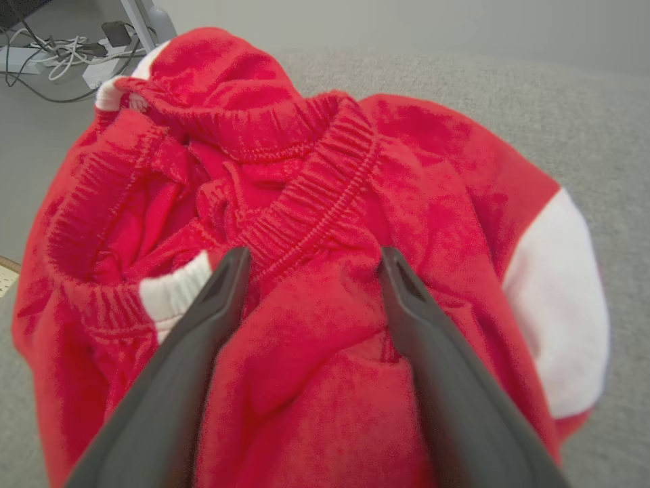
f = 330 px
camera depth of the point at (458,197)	109 mm
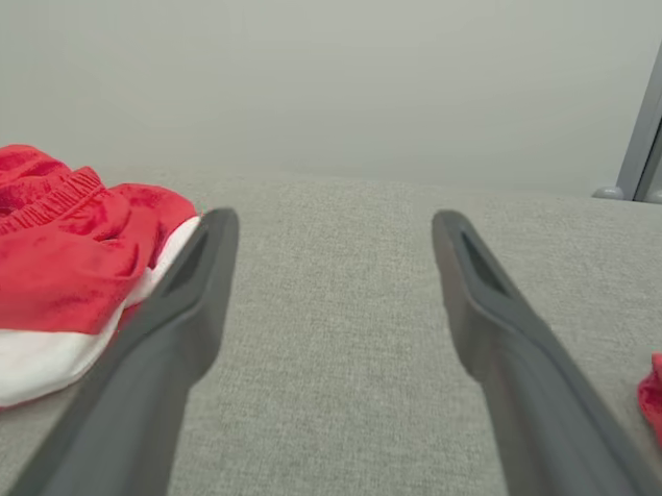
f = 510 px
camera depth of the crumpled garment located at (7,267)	229 mm
